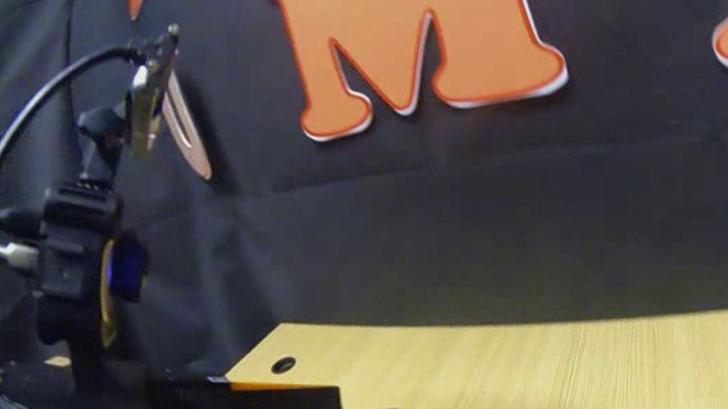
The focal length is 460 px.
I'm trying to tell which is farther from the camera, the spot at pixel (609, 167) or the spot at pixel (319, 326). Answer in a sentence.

The spot at pixel (319, 326) is farther.

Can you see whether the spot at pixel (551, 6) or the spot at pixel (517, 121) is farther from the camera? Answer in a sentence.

That would be the spot at pixel (517, 121).

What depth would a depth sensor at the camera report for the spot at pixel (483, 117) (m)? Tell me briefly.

Close to 0.464 m.

